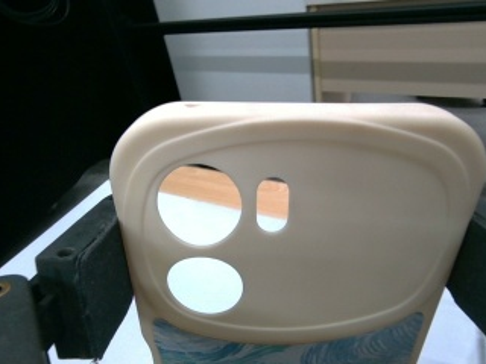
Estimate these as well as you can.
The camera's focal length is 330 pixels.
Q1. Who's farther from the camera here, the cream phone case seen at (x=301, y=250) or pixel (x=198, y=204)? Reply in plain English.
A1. I think pixel (x=198, y=204).

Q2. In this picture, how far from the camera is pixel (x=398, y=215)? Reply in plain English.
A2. Somewhere near 7.2 centimetres.

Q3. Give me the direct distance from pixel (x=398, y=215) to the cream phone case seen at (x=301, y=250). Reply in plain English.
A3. 2.3 centimetres or so.

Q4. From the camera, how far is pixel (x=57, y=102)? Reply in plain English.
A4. Maybe 132.6 centimetres.

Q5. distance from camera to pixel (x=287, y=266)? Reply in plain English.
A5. Close to 7.9 centimetres.

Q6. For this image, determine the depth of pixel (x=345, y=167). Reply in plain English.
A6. Roughly 6.9 centimetres.

